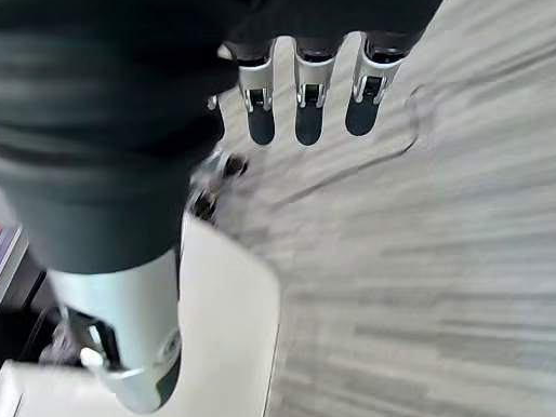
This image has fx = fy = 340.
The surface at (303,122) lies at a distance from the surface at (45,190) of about 5.4 in.
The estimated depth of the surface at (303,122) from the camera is 7.2 in.
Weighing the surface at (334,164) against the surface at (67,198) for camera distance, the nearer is the surface at (67,198).
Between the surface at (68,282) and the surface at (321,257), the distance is 33.4 in.
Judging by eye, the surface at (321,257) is 36.2 in from the camera.
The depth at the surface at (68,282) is 3.8 in.
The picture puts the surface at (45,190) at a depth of 2.5 in.
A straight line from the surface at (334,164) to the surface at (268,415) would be 27.6 in long.
